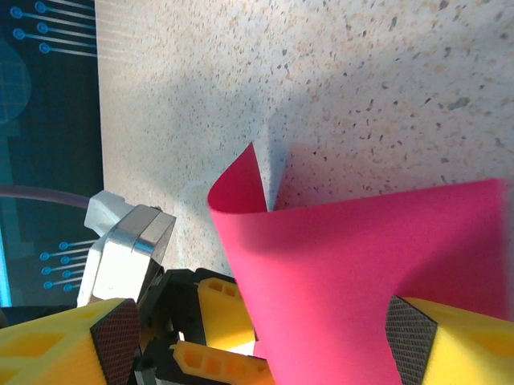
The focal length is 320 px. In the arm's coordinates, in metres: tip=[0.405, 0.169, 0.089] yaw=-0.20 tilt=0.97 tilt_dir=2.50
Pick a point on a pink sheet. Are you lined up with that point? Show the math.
Pink sheet: pixel (320, 270)
Spot straight below the gripper: (330, 287)
Offset right in the image ≈ -0.003 m
Offset up in the image ≈ 0.005 m
Image right, in the arm's axes = (cos(yaw), sin(yaw)) = (cos(-0.20), sin(-0.20)) = (0.980, -0.199)
Image up, in the arm's axes = (-sin(yaw), cos(yaw)) = (0.199, 0.980)
Move = offset right · image right + offset up · image up = -0.003 · (0.980, -0.199) + 0.005 · (0.199, 0.980) = (-0.002, 0.005) m
Target = tip + move = (0.405, 0.169) + (-0.002, 0.005) = (0.403, 0.174) m
Length of the move = √((-0.002)² + 0.005²) = 0.005 m
Lined up (within 0.02 m)? 0.005 < 0.02, so yes
